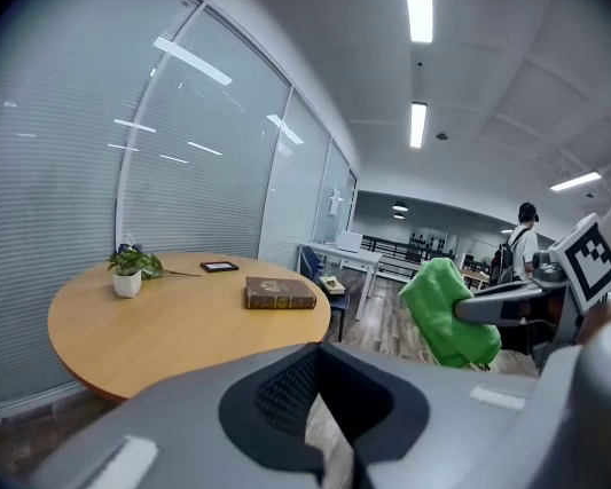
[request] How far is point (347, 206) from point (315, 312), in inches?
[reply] around 142.8in
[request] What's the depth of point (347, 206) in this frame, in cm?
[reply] around 385.7cm
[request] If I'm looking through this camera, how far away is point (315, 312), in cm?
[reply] around 52.4cm
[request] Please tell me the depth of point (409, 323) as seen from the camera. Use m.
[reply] around 1.928m
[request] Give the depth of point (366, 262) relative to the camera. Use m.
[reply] around 1.829m
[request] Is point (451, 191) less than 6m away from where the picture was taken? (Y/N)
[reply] Y
